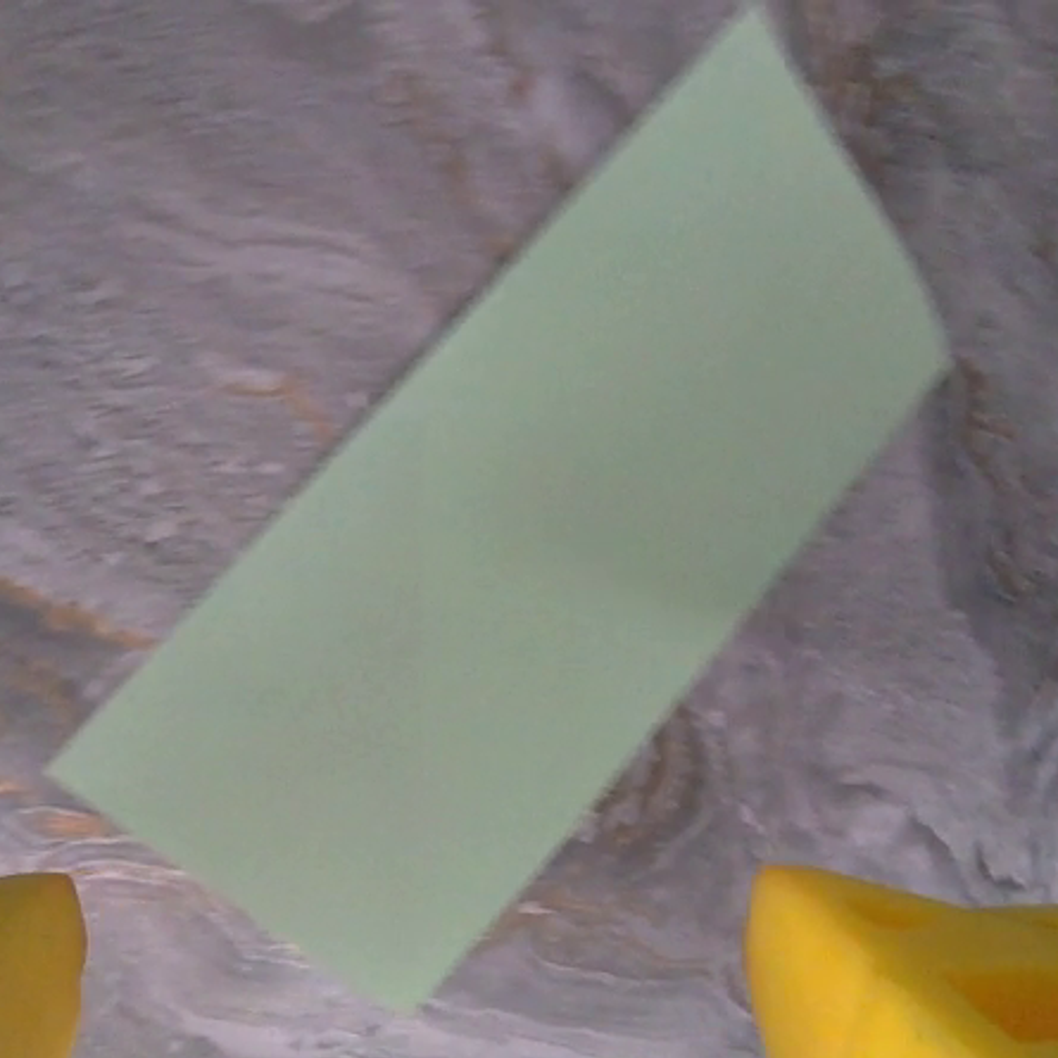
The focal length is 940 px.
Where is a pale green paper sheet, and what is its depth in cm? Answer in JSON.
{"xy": [414, 683], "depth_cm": 18.8}
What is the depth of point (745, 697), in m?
0.23
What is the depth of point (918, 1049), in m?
0.06
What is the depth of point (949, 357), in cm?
23.0
